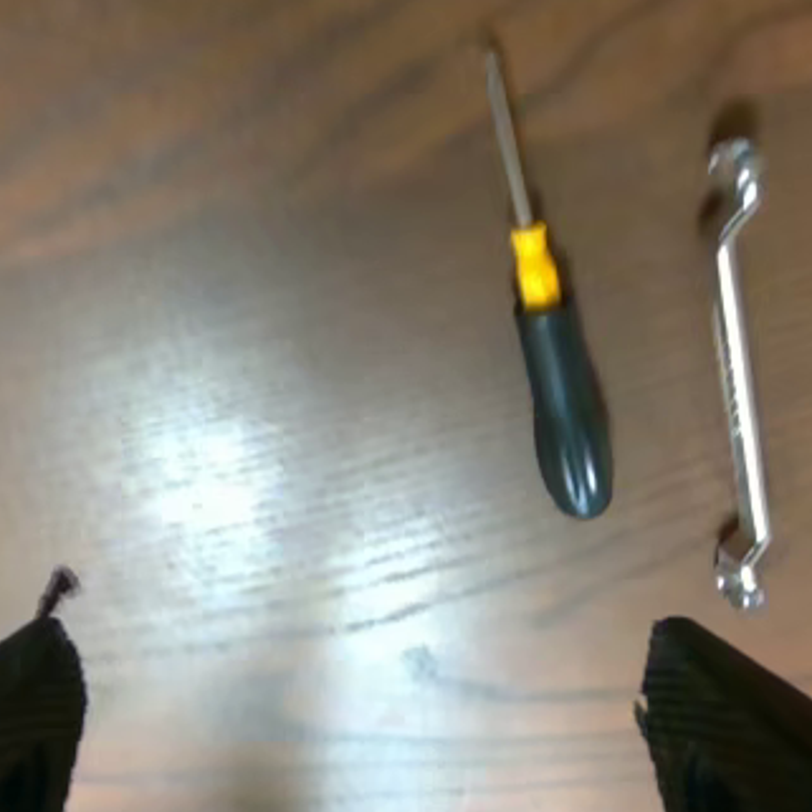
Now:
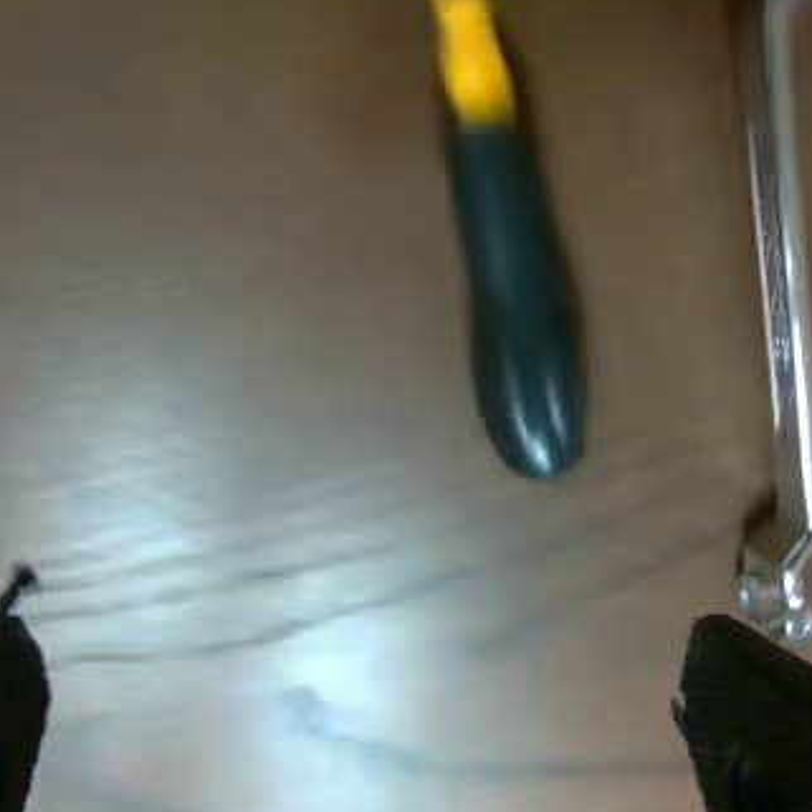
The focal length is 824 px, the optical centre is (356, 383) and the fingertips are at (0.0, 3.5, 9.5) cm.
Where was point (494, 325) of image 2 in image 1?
[553, 430]
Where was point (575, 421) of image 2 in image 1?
[604, 483]
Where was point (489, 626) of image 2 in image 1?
[549, 604]
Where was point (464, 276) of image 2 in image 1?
[530, 392]
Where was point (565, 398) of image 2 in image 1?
[598, 471]
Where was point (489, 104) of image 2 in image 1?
[546, 297]
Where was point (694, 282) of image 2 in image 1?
[679, 389]
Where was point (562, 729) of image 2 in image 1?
[599, 668]
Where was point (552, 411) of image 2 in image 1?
[589, 477]
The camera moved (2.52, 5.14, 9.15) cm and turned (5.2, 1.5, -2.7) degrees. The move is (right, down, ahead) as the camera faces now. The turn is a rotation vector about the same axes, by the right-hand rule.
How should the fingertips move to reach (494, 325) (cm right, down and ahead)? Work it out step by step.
In image 1: (553, 430)
Lens distortion: small
With the camera's turn undone = (553, 430) rotated by (-5.2, -1.5, 2.7) degrees = (528, 514)
Disparity in y = 514 - 325 = 189 px
Pixels from centre = 514 - 383 = 131 px
Depth = (focal length * move down - pixels from centre * move ahead) / disparity = (824 * 5.14 - 131 * 9.15) / 189 = (4235.36 - 1198.65) / 189 = 3036.71 / 189 = 16.1 cm
Right of the camera = (x - centre x) * depth / focal length = (494 - 356) * 16.1 / 824 = 2.7 cm
Down from the camera = (y - centre y) * depth / focal length = (325 - 383) * 16.1 / 824 = -1.1 cm
Offset = (right, down, depth) - fingertips = (2.7, -1.1, 16.1) - (0.0, 3.5, 9.5) = (2.7, -4.6, 6.6) cm
Would the fingertips close on that exact spot? no
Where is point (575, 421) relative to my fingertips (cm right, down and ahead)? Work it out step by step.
In image 1: (604, 483)
Lens distortion: small
With the camera's turn undone = (604, 483) rotated by (-5.2, -1.5, 2.7) degrees = (578, 570)
Disparity in y = 570 - 421 = 149 px
Pixels from centre = 570 - 383 = 187 px
Depth = (focal length * move down - pixels from centre * move ahead) / disparity = (824 * 5.14 - 187 * 9.15) / 149 = (4235.36 - 1711.05) / 149 = 2524.31 / 149 = 16.9 cm
Right of the camera = (x - centre x) * depth / focal length = (575 - 356) * 16.9 / 824 = 4.5 cm
Down from the camera = (y - centre y) * depth / focal length = (421 - 383) * 16.9 / 824 = 0.8 cm
Offset = (right, down, depth) - fingertips = (4.5, 0.8, 16.9) - (0.0, 3.5, 9.5) = (4.5, -2.7, 7.4) cm
Would the fingertips close on that exact spot? no
